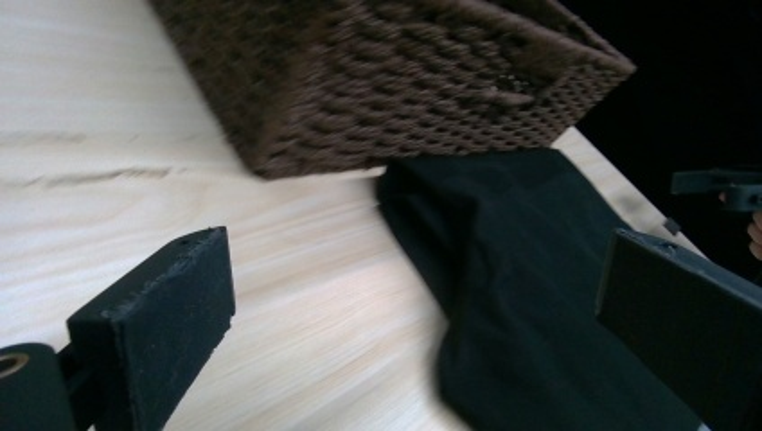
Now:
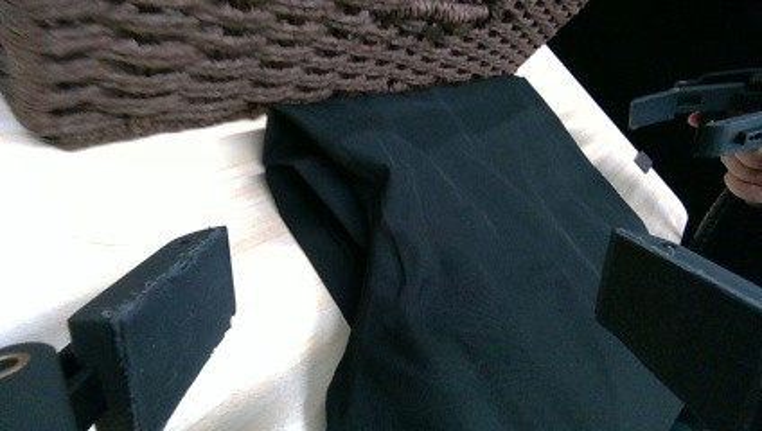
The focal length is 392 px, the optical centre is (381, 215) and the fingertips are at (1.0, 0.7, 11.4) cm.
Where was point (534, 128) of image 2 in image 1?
[572, 187]
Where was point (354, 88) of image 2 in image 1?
[433, 152]
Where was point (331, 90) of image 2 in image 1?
[419, 152]
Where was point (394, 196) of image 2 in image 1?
[480, 220]
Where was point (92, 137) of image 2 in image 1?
[280, 173]
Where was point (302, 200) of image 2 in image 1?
[408, 224]
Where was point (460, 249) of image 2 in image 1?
[527, 264]
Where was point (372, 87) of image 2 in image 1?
[446, 151]
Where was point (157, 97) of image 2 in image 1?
[323, 149]
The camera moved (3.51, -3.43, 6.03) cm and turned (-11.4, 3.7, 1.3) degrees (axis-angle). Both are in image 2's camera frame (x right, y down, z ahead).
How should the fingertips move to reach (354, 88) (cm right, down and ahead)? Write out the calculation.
Same point in image 1: (433, 152)
Lens distortion: small
Without the rotation = (433, 152) rotated by (11.4, -3.7, -1.3) degrees = (407, 68)
Shift in x = 407 - 354 = 53 px
Pixels from centre = 407 - 381 = 26 px
Depth = (focal length * move right - pixels from centre * move ahead) / shift = (392 * 3.51 - 26 * 6.03) / 53 = (1375.92 - 156.78) / 53 = 1219.14 / 53 = 23.0 cm
Right of the camera = (x - centre x) * depth / focal length = (354 - 381) * 23.0 / 392 = -1.6 cm
Down from the camera = (y - centre y) * depth / focal length = (88 - 215) * 23.0 / 392 = -7.5 cm
Offset = (right, down, depth) - fingertips = (-1.6, -7.5, 23.0) - (1.0, 0.7, 11.4) = (-2.6, -8.2, 11.6) cm
Between the fingers? no
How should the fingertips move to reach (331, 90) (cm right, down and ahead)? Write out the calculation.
Same point in image 1: (419, 152)
Lens distortion: small
Without the rotation = (419, 152) rotated by (11.4, -3.7, -1.3) degrees = (392, 68)
Shift in x = 392 - 331 = 61 px
Pixels from centre = 392 - 381 = 11 px
Depth = (focal length * move right - pixels from centre * move ahead) / shift = (392 * 3.51 - 11 * 6.03) / 61 = (1375.92 - 66.33) / 61 = 1309.59 / 61 = 21.5 cm
Right of the camera = (x - centre x) * depth / focal length = (331 - 381) * 21.5 / 392 = -2.7 cm
Down from the camera = (y - centre y) * depth / focal length = (90 - 215) * 21.5 / 392 = -6.9 cm
Offset = (right, down, depth) - fingertips = (-2.7, -6.9, 21.5) - (1.0, 0.7, 11.4) = (-3.7, -7.6, 10.1) cm
Between the fingers? no
